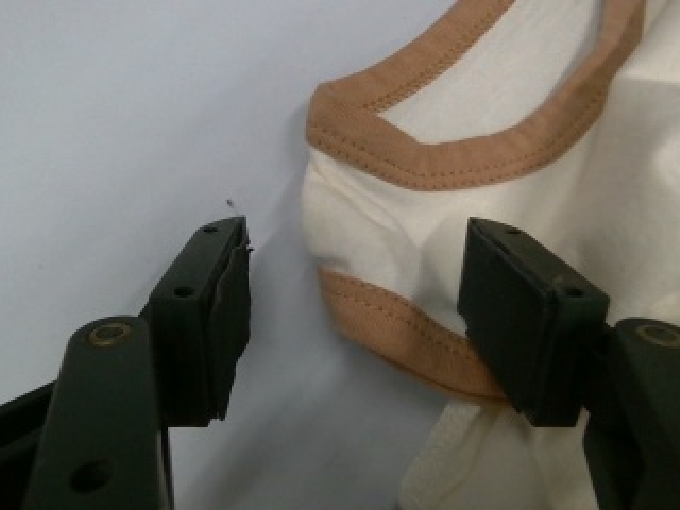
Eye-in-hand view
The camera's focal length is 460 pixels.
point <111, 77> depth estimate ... 12.0 centimetres
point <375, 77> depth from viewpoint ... 12.2 centimetres
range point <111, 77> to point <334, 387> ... 9.8 centimetres
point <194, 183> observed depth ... 11.4 centimetres
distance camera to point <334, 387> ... 10.5 centimetres
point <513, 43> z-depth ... 12.6 centimetres
